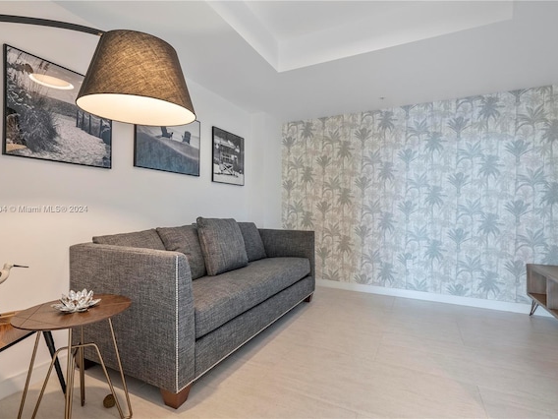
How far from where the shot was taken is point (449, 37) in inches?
80.3

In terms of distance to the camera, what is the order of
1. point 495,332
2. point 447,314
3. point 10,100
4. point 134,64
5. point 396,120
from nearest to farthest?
point 134,64 < point 10,100 < point 495,332 < point 447,314 < point 396,120

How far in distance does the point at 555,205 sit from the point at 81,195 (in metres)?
4.08

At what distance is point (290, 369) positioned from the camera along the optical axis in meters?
1.80

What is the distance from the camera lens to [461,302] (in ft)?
10.2

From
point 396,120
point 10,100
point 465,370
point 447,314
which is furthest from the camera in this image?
point 396,120

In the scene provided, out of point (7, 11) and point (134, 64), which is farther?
point (7, 11)

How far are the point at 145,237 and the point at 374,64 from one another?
2.29 metres

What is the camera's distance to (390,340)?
221 centimetres

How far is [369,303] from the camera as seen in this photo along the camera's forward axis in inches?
123

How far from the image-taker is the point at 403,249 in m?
3.41

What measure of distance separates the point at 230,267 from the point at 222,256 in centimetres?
13

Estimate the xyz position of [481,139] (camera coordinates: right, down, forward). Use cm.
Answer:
(215, -75, 307)

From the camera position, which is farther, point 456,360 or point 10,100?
point 456,360

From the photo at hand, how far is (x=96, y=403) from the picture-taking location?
1458mm

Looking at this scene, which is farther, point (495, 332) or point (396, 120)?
point (396, 120)

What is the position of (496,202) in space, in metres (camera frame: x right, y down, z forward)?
(2.26, -0.08, 3.01)

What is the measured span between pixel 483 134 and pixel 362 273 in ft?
6.65

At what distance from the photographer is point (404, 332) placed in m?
2.37

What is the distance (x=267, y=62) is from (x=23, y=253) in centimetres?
216

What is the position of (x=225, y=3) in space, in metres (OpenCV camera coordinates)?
(-0.35, -1.36, 1.89)

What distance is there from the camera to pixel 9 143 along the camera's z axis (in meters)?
1.52

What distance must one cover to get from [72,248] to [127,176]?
706mm
